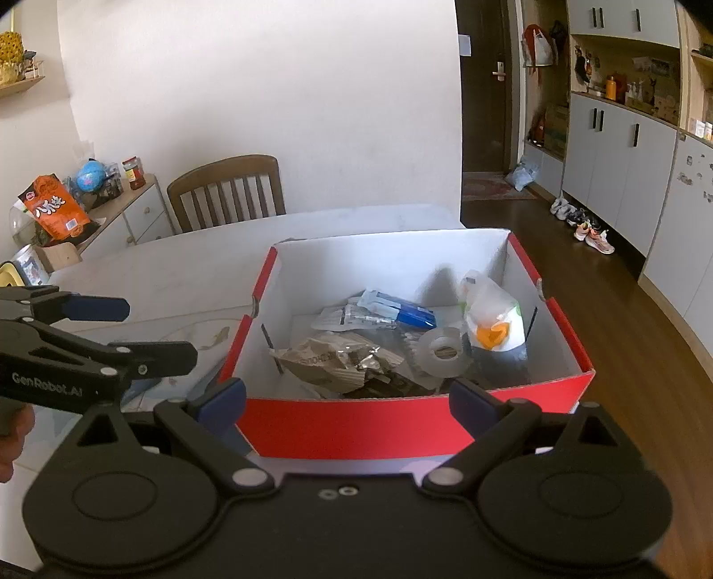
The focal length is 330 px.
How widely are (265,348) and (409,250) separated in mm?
171

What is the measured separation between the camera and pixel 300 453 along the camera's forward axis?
9.74 inches

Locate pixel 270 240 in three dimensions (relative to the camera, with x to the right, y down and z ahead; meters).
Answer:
(-0.138, -0.112, 0.563)

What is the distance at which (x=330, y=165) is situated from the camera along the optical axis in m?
1.099

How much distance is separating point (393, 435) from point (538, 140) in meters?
2.644

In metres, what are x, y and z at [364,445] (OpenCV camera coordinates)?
(0.011, 0.103, 0.227)

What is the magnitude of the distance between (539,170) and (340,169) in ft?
6.129

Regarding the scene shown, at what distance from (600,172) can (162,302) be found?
203.8cm

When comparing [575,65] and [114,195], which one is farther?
[575,65]

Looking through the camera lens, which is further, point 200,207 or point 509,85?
point 509,85

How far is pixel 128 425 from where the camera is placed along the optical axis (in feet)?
0.213

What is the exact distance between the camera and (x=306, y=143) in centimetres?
104.3

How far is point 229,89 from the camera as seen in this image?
2.903ft

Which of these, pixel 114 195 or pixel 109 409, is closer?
pixel 109 409

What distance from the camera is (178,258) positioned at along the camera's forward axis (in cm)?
58.3

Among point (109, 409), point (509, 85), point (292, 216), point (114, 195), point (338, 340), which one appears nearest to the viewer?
point (109, 409)

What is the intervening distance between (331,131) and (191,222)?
0.606 metres

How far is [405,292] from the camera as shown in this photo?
366 mm

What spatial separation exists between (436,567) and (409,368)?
275mm

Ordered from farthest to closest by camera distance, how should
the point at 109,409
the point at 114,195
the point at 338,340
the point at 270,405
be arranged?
1. the point at 114,195
2. the point at 338,340
3. the point at 270,405
4. the point at 109,409

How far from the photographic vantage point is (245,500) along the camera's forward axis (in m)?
0.050

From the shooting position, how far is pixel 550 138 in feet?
6.057

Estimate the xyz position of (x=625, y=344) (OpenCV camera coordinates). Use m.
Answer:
(1.180, 0.171, 1.048)
